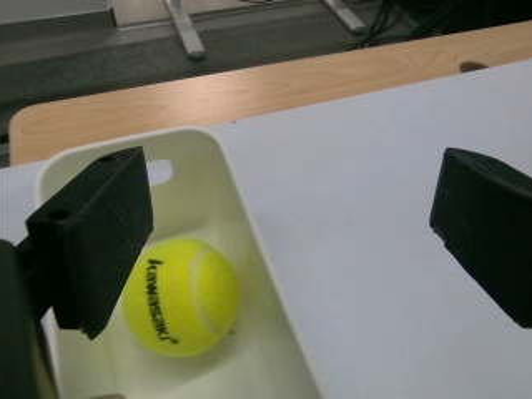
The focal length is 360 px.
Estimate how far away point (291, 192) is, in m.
0.310
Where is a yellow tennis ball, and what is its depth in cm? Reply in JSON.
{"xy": [182, 296], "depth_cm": 18.9}
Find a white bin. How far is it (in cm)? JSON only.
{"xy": [211, 206], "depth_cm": 25.3}
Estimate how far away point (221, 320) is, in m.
0.201
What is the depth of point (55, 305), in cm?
7.2
